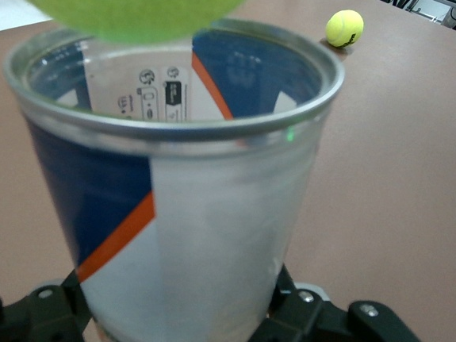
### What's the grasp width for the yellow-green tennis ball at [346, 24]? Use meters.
0.067 m, roughly.

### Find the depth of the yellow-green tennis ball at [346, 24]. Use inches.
Depth: 22.6 in.

